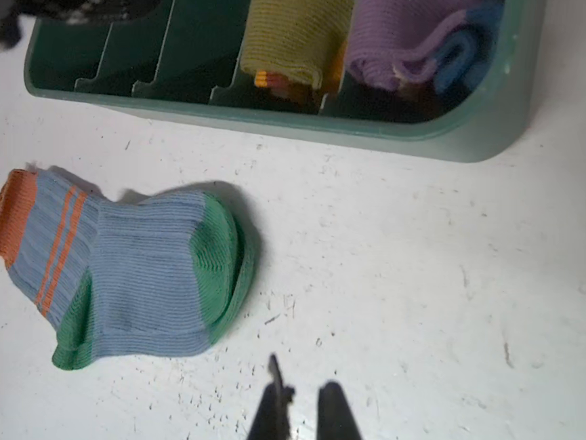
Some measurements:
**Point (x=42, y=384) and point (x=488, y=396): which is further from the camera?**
Point (x=42, y=384)

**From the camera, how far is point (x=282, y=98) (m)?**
0.198m

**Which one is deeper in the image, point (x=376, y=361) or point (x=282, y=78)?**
Point (x=376, y=361)

